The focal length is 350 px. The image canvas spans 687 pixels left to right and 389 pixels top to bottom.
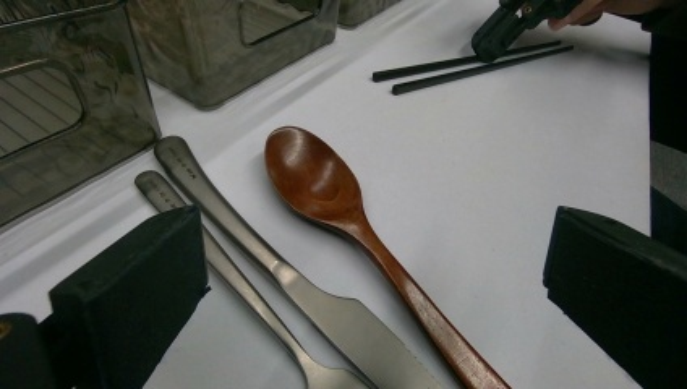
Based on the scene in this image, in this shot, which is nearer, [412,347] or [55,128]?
[412,347]

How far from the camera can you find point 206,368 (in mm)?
129

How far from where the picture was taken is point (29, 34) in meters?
0.129

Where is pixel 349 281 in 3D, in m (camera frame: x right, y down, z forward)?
(0.003, 0.039, 0.161)

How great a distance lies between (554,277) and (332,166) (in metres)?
0.128

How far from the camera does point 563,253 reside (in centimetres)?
7.9

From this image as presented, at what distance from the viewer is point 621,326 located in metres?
0.068

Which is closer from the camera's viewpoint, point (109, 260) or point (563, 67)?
point (109, 260)

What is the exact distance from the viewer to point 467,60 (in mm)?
313

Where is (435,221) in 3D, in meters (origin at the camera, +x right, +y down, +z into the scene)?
(0.050, 0.014, 0.191)

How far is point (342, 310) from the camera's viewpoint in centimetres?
14.8

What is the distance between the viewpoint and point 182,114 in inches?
8.76

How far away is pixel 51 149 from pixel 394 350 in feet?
0.563

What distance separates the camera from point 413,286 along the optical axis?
0.512 ft

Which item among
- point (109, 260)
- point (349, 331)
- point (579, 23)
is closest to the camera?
point (109, 260)

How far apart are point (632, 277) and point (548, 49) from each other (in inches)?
14.68

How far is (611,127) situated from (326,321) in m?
0.279
